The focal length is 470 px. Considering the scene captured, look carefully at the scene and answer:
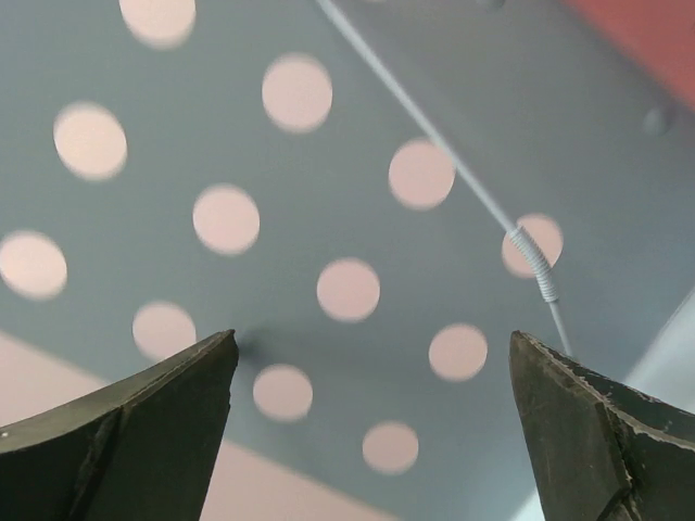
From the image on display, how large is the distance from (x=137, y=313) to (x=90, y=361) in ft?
0.07

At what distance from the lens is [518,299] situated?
153 mm

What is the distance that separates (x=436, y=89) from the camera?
0.465ft

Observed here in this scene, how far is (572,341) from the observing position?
0.16m

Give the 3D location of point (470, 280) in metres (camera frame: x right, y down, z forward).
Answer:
(0.041, 0.007, 0.152)

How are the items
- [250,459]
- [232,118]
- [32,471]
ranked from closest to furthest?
[32,471]
[232,118]
[250,459]

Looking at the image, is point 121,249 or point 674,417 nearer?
point 674,417

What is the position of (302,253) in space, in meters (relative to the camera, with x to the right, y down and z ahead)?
(-0.014, -0.002, 0.149)

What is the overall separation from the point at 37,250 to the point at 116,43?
65 mm

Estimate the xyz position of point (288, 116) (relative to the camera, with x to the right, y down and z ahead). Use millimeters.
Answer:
(-17, -43, 143)

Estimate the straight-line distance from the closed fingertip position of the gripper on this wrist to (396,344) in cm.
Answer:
1.3

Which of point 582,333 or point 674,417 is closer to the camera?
point 674,417

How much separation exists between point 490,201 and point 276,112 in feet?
0.23

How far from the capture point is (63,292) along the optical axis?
15.3 cm

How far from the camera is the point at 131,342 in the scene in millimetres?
158

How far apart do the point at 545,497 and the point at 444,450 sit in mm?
60

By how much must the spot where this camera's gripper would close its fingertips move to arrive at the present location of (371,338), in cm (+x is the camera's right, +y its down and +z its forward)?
(0.0, 0.0, 0.8)

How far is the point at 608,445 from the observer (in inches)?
3.01

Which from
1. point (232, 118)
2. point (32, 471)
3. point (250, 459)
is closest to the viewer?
point (32, 471)

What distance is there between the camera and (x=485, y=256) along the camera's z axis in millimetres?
150

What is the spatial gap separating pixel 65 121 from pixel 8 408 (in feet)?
0.30

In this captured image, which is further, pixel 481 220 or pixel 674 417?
pixel 481 220

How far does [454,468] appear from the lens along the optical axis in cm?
16.8

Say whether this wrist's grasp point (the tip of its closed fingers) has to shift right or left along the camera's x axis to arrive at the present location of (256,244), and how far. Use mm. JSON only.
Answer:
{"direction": "left", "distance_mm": 36}

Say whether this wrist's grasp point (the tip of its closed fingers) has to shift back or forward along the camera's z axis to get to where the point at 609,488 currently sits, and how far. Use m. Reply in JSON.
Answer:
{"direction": "back", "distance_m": 0.072}

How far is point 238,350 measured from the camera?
15.2 cm

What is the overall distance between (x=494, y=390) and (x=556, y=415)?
2.36 inches
